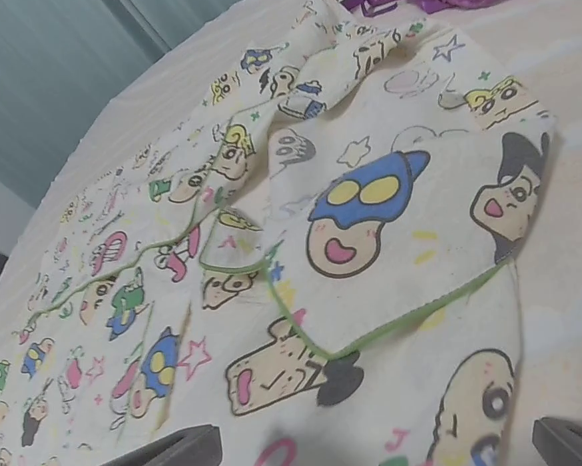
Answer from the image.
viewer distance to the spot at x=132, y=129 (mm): 665
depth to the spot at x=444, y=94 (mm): 180
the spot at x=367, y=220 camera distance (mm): 124
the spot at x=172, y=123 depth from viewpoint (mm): 490
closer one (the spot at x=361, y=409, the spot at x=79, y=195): spot at x=361, y=409
